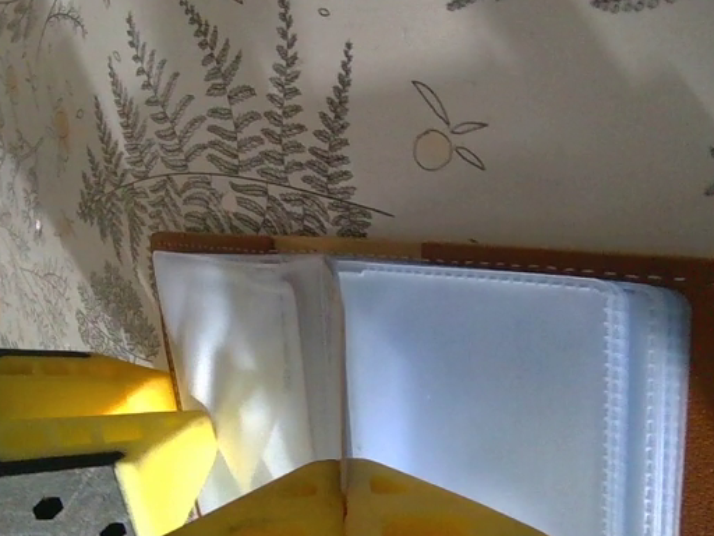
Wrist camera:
The camera is separated from pixel (474,240) by 10.3 centimetres.
The camera is separated from pixel (686,418) by 7.9 centimetres.
The camera is separated from pixel (704,346) by 7.7 centimetres.
The camera is separated from pixel (314,232) by 13.1 centimetres.
The camera is separated from pixel (13,180) by 27.2 centimetres.
The camera is separated from pixel (421,411) by 11.3 centimetres.
The scene depth at pixel (296,332) is 13.6 centimetres.
